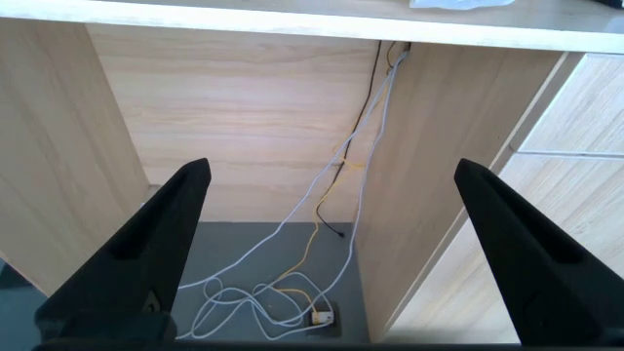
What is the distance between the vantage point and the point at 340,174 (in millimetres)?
1108

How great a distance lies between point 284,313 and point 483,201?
105.8cm

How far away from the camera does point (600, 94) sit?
0.337 m

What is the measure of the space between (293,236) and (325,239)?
118 mm

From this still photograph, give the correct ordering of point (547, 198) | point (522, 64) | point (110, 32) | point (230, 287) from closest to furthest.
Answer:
point (522, 64) < point (547, 198) < point (110, 32) < point (230, 287)

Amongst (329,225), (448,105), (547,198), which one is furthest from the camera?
(329,225)

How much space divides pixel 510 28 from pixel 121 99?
3.010 feet

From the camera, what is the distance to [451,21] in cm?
26.8

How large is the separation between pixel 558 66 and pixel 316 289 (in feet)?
3.102

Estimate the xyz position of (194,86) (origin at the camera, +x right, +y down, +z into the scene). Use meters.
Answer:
(-0.310, -0.268, 0.860)

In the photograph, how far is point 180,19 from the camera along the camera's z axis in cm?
26.1

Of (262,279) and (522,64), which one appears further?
(262,279)

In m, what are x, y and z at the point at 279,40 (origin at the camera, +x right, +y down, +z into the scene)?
(-0.081, -0.359, 0.793)

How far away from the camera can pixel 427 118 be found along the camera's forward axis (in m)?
0.665

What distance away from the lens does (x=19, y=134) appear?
584 mm

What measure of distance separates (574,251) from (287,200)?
1.131m

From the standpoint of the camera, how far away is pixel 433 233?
0.628 meters

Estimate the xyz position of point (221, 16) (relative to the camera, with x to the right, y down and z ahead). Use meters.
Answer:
(-0.072, -0.137, 0.259)

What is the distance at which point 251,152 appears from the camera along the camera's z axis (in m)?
1.032

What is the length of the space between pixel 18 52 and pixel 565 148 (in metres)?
0.860

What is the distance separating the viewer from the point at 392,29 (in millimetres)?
270

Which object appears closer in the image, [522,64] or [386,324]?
[522,64]

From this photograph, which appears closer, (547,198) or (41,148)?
(547,198)
